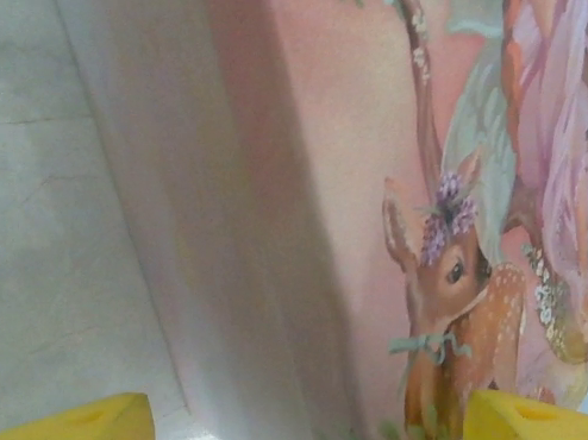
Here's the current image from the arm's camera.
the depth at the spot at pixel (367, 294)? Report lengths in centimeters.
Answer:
I'd estimate 6.9 cm.
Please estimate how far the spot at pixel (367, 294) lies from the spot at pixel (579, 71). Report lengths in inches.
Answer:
Roughly 3.5 in.
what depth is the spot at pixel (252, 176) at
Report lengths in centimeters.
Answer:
7.1 cm from the camera.
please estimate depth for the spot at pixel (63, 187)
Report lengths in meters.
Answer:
Approximately 0.122 m.
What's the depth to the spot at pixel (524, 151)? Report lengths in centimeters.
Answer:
Approximately 9.9 cm.
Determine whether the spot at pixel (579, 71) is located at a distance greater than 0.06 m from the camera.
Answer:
yes
